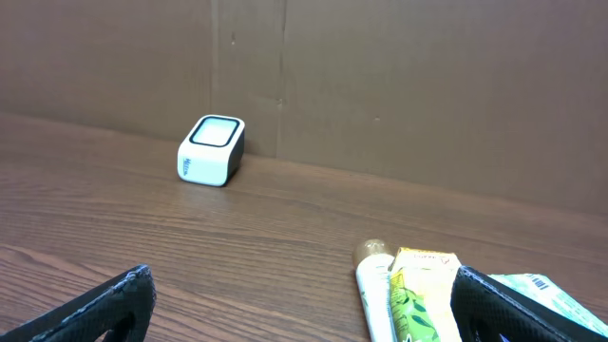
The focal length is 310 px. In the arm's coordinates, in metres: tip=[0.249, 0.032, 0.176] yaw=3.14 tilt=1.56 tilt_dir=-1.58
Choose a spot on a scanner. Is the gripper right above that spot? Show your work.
Scanner: pixel (211, 149)
Going straight down, the gripper lands: below the image
Gap right in the image ≈ -0.138 m
Gap up in the image ≈ 0.405 m
Image right, in the arm's axes = (cos(yaw), sin(yaw)) = (cos(3.14), sin(3.14)) = (-1.000, 0.002)
Image up, in the arm's axes = (-sin(yaw), cos(yaw)) = (-0.002, -1.000)
Move = gap right × image right + gap up × image up = -0.138 × (-1.000, 0.002) + 0.405 × (-0.002, -1.000) = (0.137, -0.405) m
Goal = tip + move = (0.249, 0.032) + (0.137, -0.405) = (0.386, -0.373) m
Distance to move = √(0.137² + (-0.405)²) = 0.428 m
Lined up (within 0.02 m)? 0.428 ≥ 0.02, so no
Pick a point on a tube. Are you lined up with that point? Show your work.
Tube: pixel (375, 294)
Going straight down, the gripper lands: below the image
Gap right in the image ≈ 0.085 m
Gap up in the image ≈ 0.142 m
Image right, in the arm's axes = (cos(yaw), sin(yaw)) = (cos(3.14), sin(3.14)) = (-1.000, 0.002)
Image up, in the arm's axes = (-sin(yaw), cos(yaw)) = (-0.002, -1.000)
Move = gap right × image right + gap up × image up = 0.085 × (-1.000, 0.002) + 0.142 × (-0.002, -1.000) = (-0.085, -0.142) m
Goal = tip + move = (0.249, 0.032) + (-0.085, -0.142) = (0.164, -0.110) m
Distance to move = √((-0.085)² + (-0.142)²) = 0.165 m
Lined up (within 0.02 m)? 0.165 ≥ 0.02, so no
